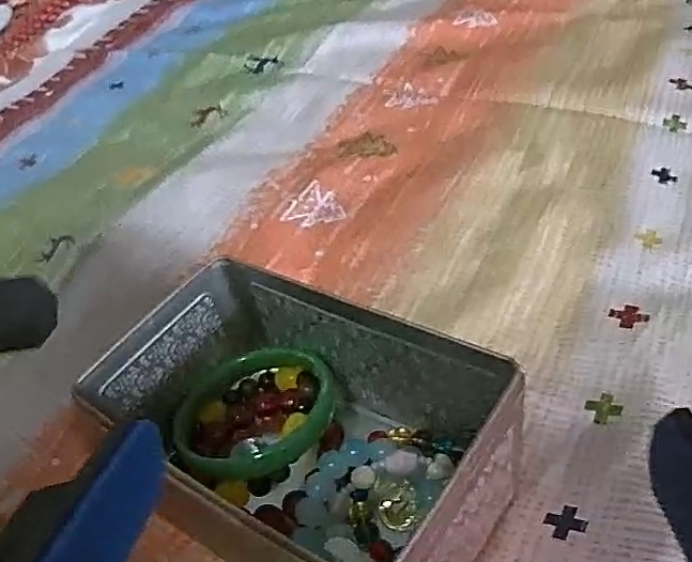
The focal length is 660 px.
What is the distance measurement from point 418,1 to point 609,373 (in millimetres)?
443

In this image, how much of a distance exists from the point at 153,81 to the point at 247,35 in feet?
0.332

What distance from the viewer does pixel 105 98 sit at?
553 millimetres

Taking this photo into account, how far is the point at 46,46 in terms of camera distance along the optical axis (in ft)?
2.253

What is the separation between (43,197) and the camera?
0.449 metres

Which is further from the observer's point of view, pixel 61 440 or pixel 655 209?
pixel 655 209

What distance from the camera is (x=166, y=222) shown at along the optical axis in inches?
15.68

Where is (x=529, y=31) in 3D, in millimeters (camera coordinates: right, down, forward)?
(154, -213, 517)

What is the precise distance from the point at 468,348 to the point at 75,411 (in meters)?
0.199

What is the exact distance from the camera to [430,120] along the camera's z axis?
0.446 metres

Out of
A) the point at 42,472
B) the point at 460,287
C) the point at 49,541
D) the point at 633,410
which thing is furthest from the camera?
the point at 460,287

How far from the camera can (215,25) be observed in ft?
2.053

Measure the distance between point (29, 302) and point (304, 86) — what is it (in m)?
0.388

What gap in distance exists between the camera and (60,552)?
0.256ft

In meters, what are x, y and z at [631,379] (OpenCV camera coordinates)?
(0.125, 0.045, 0.269)

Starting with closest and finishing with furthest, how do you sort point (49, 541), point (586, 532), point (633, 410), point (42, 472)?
1. point (49, 541)
2. point (586, 532)
3. point (633, 410)
4. point (42, 472)

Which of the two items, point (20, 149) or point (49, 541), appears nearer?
point (49, 541)

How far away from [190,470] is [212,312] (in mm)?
69

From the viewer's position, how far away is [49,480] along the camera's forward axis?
27.5cm

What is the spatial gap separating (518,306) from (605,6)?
0.378m

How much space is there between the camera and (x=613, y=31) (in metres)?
0.500

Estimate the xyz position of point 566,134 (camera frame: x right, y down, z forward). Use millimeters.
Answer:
(144, -96, 407)

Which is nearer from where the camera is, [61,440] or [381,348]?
[381,348]
